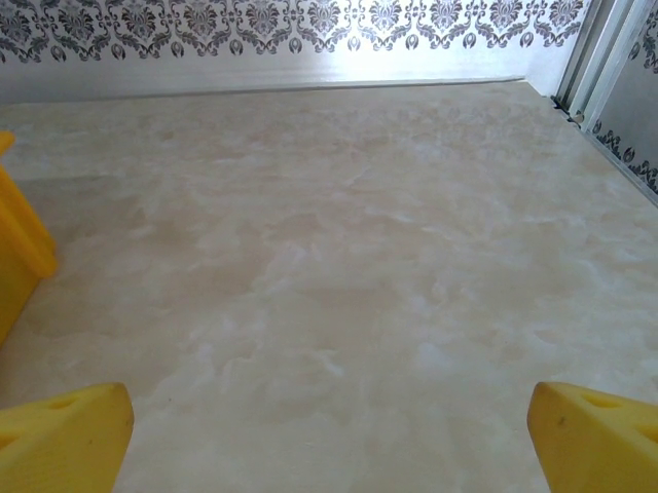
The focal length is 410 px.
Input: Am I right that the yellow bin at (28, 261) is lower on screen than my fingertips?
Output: no
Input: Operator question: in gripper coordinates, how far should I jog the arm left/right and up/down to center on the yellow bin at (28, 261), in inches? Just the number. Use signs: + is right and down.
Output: (-6.6, 1.2)
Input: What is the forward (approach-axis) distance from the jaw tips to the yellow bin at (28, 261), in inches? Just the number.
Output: 5.1
